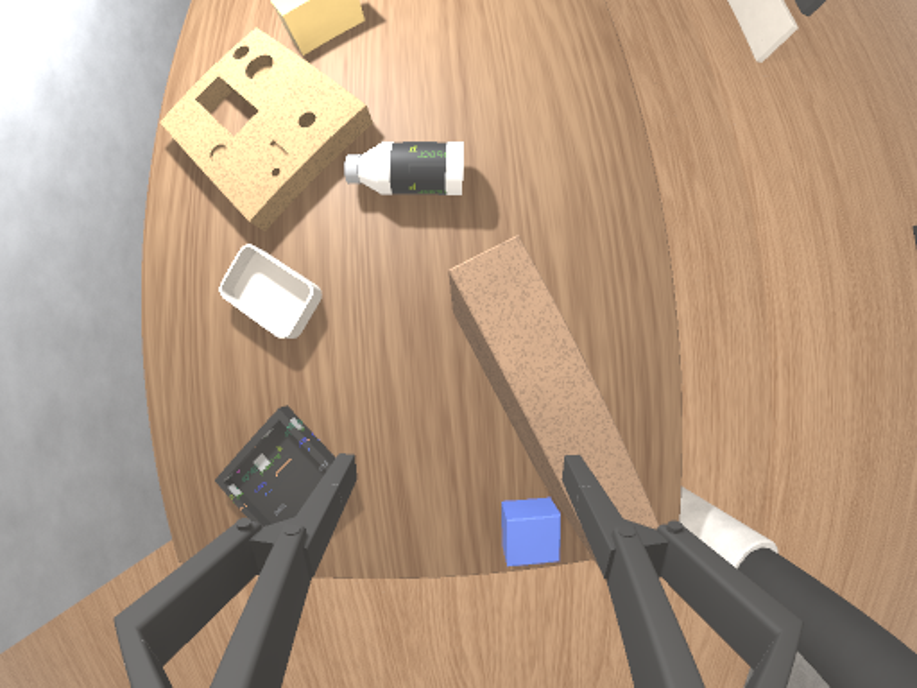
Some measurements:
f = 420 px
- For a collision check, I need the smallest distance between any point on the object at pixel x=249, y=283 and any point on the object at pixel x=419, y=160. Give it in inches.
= 4.0
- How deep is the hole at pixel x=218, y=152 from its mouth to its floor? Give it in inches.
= 0.2
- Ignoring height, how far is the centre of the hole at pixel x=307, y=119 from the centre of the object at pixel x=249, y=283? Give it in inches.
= 7.2
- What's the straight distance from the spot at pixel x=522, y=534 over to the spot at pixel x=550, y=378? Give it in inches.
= 9.4
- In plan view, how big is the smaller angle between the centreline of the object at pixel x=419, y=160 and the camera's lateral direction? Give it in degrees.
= 2
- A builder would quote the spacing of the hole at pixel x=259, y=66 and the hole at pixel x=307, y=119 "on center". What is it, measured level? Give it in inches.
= 4.5
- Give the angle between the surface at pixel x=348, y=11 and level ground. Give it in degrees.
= 90
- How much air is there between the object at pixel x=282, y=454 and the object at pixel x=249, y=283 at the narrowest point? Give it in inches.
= 2.7
